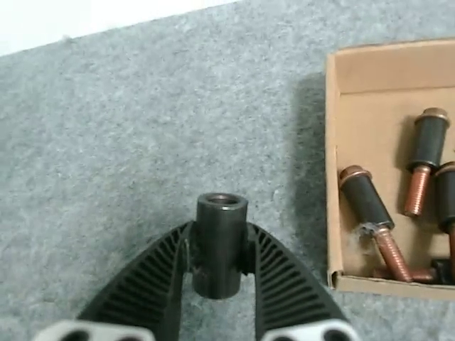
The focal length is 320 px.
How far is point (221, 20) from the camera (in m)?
0.34
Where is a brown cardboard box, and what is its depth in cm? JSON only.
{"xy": [379, 85], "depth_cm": 23.7}
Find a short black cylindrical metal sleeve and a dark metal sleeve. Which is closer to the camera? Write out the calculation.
Short black cylindrical metal sleeve: pixel (218, 231), depth ≈ 11.9 cm
Dark metal sleeve: pixel (359, 191), depth ≈ 18.9 cm
Comparison: 11.9 < 18.9
Closer to the camera: short black cylindrical metal sleeve
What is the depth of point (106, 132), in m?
0.29
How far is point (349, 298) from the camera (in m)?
0.18
